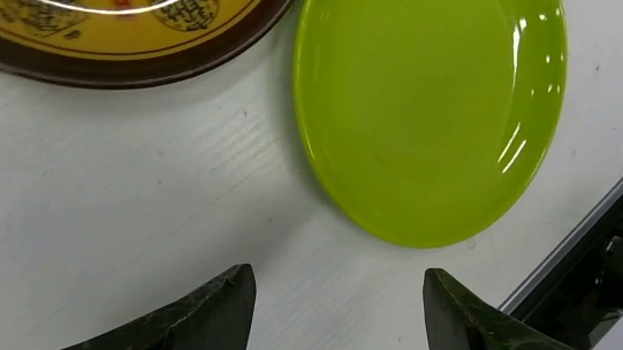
| the lime green plate at (431,84) left/right of gripper | right |
| measured fingertip distance to the gold-patterned plate at (130,16) | 105 millimeters |
